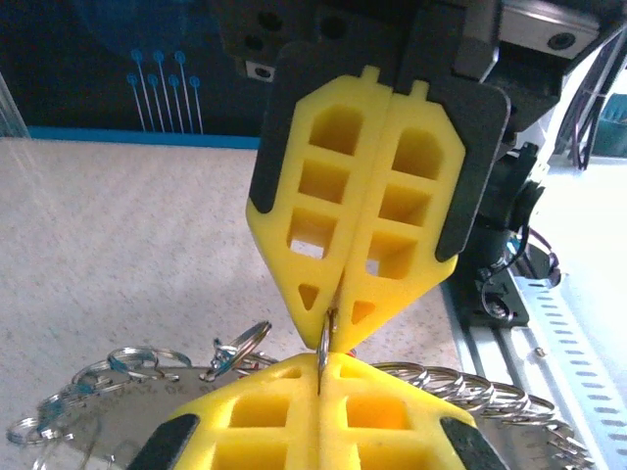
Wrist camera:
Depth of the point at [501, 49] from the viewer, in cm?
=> roughly 11.1 centimeters
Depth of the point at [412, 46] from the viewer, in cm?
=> roughly 8.1 centimeters
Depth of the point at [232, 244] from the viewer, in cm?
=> roughly 46.3 centimeters
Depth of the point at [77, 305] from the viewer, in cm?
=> roughly 38.4 centimeters
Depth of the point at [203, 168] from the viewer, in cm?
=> roughly 60.1 centimeters
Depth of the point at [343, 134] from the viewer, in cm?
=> roughly 9.0 centimeters
